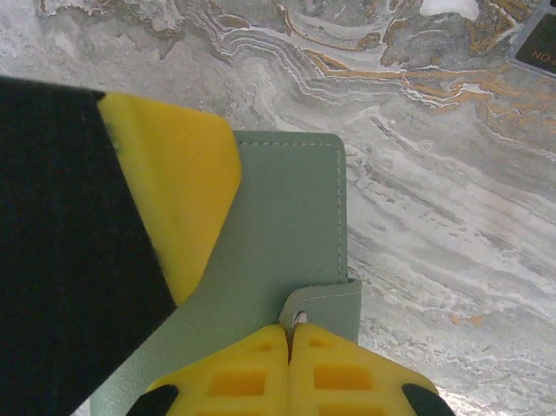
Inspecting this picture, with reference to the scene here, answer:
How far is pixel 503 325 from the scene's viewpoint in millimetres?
138

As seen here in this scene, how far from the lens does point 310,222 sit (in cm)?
9.2

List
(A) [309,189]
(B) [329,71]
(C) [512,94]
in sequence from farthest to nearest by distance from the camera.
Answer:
(B) [329,71], (C) [512,94], (A) [309,189]

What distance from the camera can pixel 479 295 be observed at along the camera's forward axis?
140 millimetres

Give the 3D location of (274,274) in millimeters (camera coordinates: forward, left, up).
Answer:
(91, 1, -17)

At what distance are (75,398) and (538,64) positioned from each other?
0.541 ft

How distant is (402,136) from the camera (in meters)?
0.148

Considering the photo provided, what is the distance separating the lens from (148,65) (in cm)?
18.8

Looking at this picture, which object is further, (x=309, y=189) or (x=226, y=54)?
(x=226, y=54)

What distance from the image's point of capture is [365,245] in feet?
0.508

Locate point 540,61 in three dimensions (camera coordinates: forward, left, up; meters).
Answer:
(0.126, -0.094, 0.052)

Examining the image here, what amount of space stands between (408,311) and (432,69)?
100 mm

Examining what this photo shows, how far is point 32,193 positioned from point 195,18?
0.161m

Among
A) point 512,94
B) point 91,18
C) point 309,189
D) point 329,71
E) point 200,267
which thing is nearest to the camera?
point 200,267

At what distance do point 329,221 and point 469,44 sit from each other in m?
0.101

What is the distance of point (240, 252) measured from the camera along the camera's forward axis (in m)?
0.088

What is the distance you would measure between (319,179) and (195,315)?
4.5cm

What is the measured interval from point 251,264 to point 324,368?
3.0cm

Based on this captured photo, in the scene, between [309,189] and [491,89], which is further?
[491,89]

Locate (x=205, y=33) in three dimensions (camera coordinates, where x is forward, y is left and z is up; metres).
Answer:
(0.176, 0.035, 0.085)

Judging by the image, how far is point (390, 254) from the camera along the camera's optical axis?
151 mm

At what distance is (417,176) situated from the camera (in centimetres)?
14.6

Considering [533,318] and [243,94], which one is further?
[243,94]
